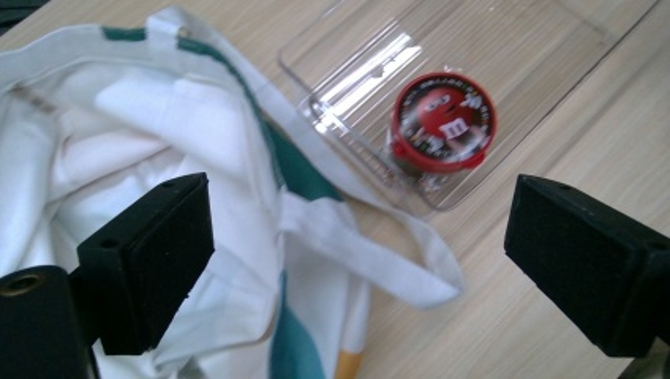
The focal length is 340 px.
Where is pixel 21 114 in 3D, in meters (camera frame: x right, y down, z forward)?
(-0.238, -0.057, 0.259)

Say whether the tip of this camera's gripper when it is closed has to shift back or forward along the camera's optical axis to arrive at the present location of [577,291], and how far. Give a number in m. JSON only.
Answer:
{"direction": "back", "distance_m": 0.039}

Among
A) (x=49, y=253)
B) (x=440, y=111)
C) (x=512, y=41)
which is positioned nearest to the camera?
(x=440, y=111)

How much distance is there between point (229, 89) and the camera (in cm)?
25.5

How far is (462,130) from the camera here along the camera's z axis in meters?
0.21

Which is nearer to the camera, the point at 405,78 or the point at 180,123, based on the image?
the point at 180,123

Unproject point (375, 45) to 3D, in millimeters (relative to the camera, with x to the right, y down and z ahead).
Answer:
(38, -136, 322)

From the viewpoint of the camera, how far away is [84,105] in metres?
0.29

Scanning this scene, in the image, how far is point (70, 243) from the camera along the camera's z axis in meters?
0.28

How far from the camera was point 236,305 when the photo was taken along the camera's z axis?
26.4cm

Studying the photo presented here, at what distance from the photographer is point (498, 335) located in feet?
0.84

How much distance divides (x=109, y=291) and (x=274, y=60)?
0.30 meters

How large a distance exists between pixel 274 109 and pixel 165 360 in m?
0.21

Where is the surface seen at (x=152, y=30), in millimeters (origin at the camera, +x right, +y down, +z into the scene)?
(-130, -113, 243)

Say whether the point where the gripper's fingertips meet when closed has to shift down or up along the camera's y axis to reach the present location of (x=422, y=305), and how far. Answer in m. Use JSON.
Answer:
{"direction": "down", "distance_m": 0.061}

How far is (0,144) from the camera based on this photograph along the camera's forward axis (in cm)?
24.8

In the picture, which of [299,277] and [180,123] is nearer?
[299,277]

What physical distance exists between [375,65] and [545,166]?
0.564 ft

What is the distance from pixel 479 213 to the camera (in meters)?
0.28

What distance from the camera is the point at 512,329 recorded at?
25.8 centimetres

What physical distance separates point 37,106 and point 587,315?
0.36m

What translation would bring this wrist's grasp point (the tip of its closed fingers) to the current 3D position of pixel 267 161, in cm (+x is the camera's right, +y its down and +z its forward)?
(-5.0, -2.4, 9.5)

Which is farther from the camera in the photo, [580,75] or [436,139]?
[580,75]

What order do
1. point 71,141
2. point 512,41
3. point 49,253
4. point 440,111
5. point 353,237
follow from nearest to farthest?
1. point 353,237
2. point 440,111
3. point 49,253
4. point 71,141
5. point 512,41

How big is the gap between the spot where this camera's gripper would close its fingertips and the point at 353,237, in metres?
0.08

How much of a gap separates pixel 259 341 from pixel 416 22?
1.015 ft

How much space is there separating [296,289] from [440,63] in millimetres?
239
